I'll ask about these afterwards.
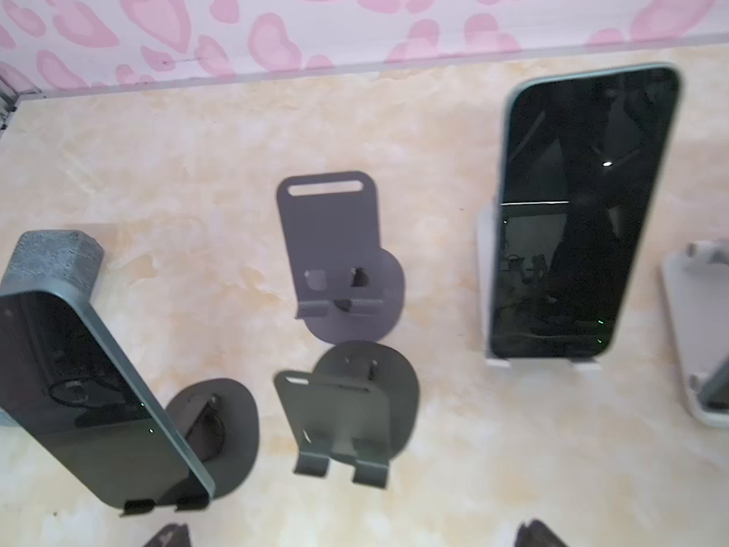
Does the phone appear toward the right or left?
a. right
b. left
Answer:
a
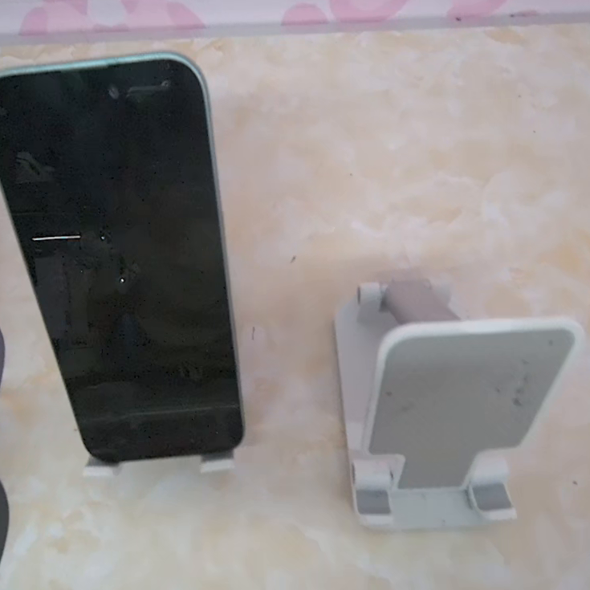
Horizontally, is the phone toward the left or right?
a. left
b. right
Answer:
a
